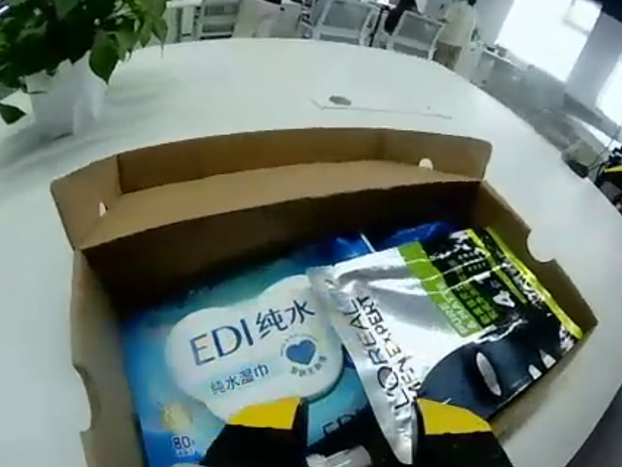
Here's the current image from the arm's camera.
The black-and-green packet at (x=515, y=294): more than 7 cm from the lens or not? yes
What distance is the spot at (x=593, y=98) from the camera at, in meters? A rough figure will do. Depth: 2.56 m.
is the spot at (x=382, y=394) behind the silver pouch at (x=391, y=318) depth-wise no
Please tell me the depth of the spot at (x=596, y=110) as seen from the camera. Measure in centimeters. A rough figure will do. Close to 256 cm.
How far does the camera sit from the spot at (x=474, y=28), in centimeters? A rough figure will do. 261 cm from the camera.
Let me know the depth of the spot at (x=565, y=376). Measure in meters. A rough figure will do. Around 0.20 m.
